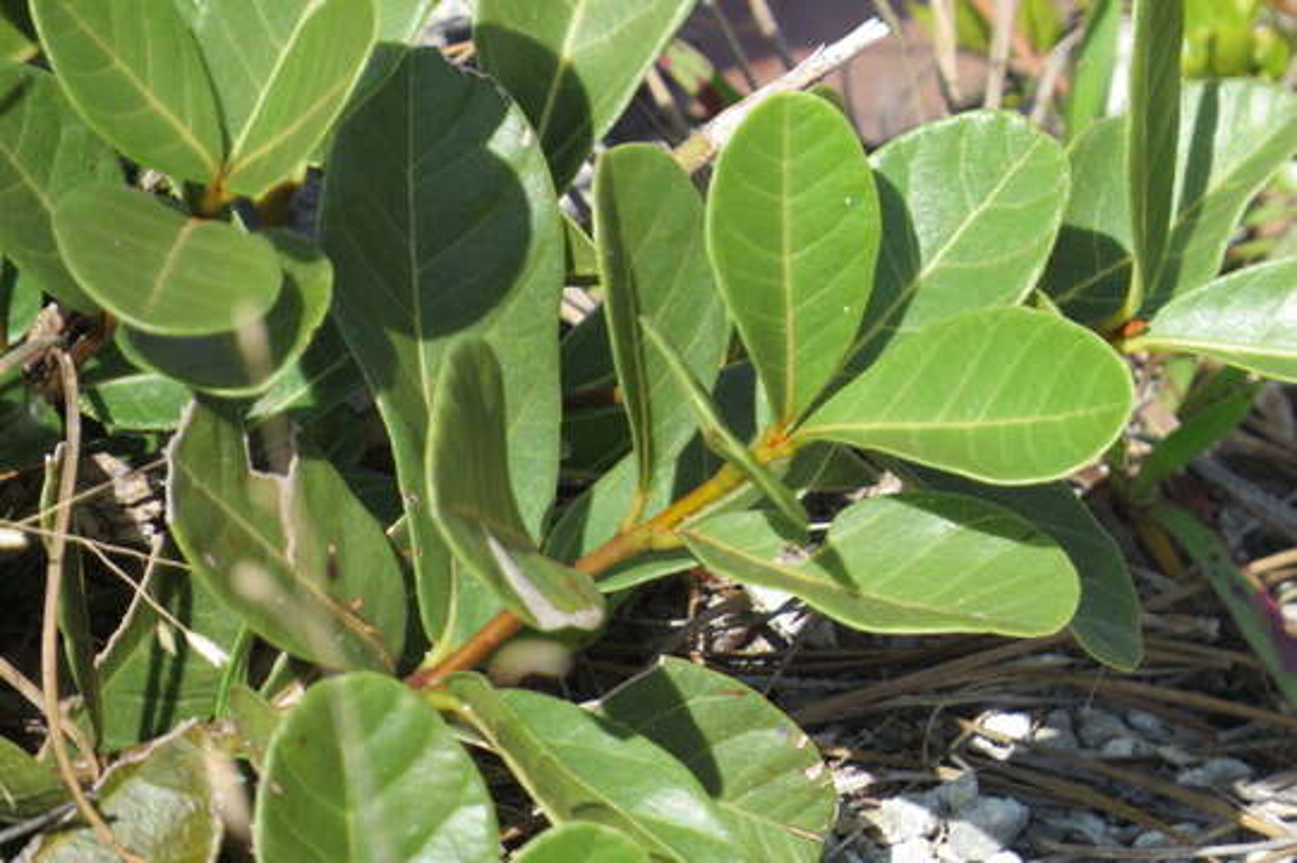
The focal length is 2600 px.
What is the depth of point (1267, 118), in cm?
40.6
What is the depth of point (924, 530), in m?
0.353
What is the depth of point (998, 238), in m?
0.370
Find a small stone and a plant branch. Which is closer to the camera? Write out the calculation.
Small stone: at (1214, 773), depth ~ 47.1 cm
Plant branch: at (780, 85), depth ~ 40.9 cm
Depths: 40.9 < 47.1
Closer: plant branch
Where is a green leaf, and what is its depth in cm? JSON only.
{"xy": [447, 279], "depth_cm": 36.4}
